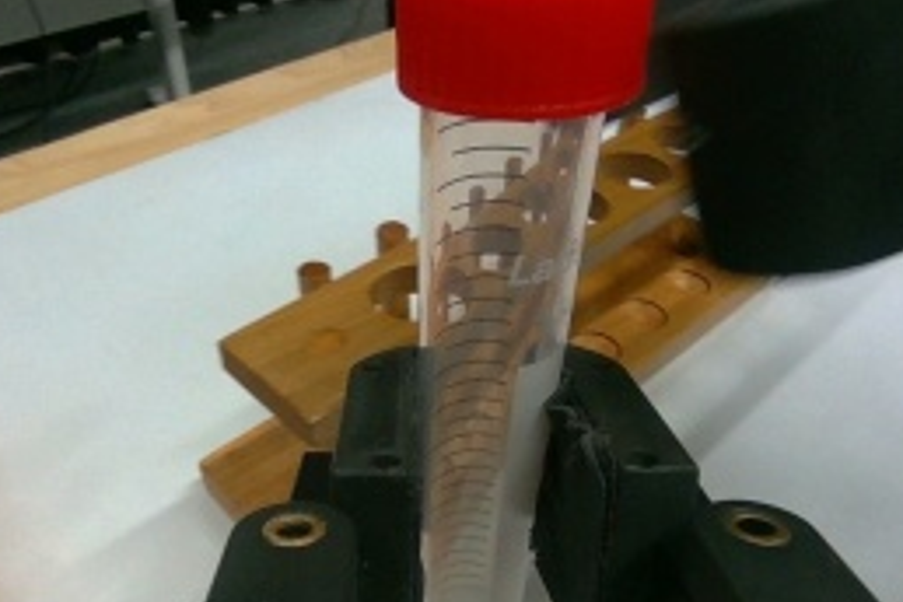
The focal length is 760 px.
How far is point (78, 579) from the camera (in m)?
0.226
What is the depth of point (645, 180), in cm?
23.9
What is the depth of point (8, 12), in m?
1.487
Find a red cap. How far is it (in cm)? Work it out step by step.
Position in the image: (526, 36)
Opposite edges: (400, 42), (645, 42)
Size in pixels = 645 - 400 = 245 px
True size ≈ 2.1 cm
Depth = focal length × true size / size in pixels = 760 × 2.1 / 245 = 6.5 cm
